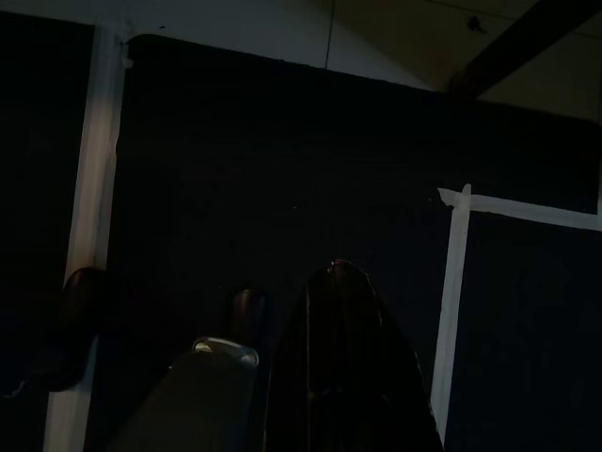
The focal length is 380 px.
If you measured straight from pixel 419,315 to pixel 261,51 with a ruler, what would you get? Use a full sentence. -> The distance from pixel 419,315 to pixel 261,51 is 21.3 in.
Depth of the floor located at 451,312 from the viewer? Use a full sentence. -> From where the picture was taken, the floor located at 451,312 is about 26.6 in away.
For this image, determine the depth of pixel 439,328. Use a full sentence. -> Pixel 439,328 has a depth from the camera of 26.4 in.
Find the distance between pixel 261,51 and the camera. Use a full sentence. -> Pixel 261,51 lies at roughly 26.2 in from the camera.
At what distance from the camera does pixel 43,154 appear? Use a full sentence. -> Relative to the camera, pixel 43,154 sits at a depth of 24.1 in.
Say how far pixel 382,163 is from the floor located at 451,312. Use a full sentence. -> Taking depth into account, pixel 382,163 and the floor located at 451,312 are 11.5 in apart.
